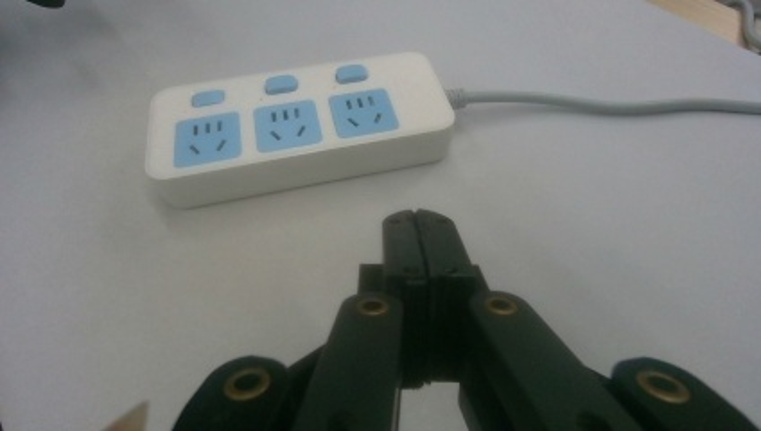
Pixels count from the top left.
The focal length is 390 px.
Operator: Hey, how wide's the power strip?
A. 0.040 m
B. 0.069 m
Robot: B
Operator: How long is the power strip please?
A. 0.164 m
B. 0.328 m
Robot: A
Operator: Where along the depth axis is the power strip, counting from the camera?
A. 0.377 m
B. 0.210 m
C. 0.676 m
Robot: B
